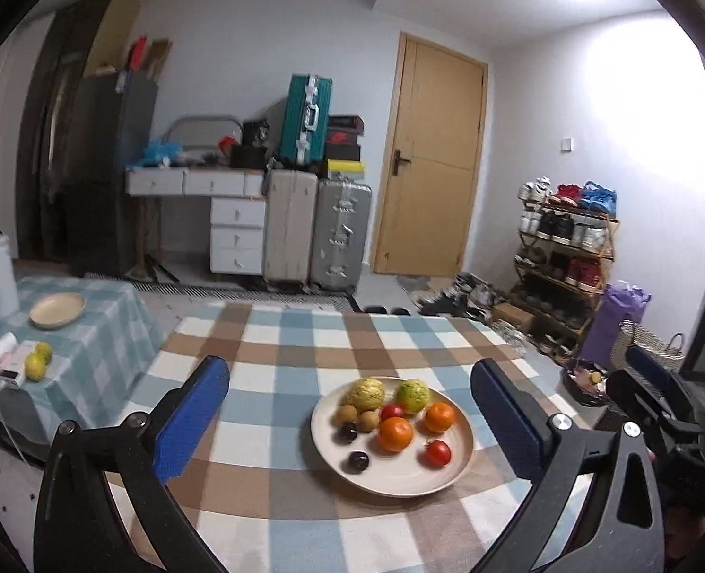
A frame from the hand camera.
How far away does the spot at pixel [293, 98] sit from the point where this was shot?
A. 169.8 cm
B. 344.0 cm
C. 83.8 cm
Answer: A
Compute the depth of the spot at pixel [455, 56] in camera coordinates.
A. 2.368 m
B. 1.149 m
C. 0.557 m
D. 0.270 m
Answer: A
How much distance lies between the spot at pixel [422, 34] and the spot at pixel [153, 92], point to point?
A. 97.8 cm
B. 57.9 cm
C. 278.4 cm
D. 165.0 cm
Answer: C
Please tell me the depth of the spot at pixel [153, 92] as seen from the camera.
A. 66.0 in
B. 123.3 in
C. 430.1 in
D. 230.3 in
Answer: A
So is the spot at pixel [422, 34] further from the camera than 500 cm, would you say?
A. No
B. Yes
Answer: A
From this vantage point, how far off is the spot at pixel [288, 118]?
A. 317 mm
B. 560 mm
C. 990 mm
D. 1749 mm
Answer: D
